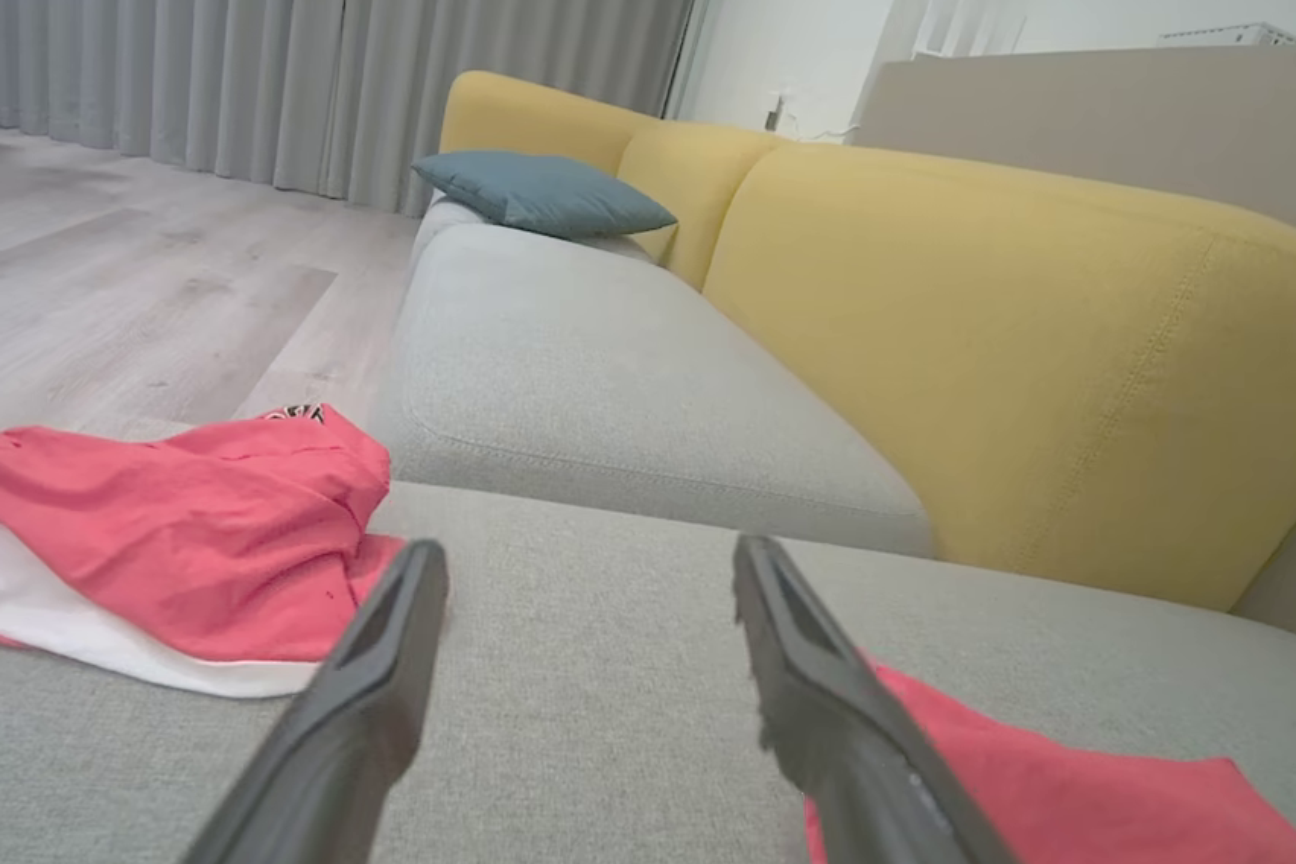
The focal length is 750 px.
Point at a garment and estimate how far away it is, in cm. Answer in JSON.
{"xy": [175, 560], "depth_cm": 28.0}
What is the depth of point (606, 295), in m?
1.134
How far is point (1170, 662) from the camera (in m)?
0.469
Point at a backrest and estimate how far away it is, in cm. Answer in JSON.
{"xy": [1094, 347], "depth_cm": 66.0}
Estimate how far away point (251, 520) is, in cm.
29.9
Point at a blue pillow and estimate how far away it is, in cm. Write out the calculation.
Position in the image: (546, 195)
Edges: (413, 167), (675, 219)
Span in the image = √((675 − 413)² + (219 − 167)²) = 267 px
Real span ≈ 64.1 cm
Depth = focal length × real span ÷ span in the image = 750 × 64.1 ÷ 267 = 180.1 cm
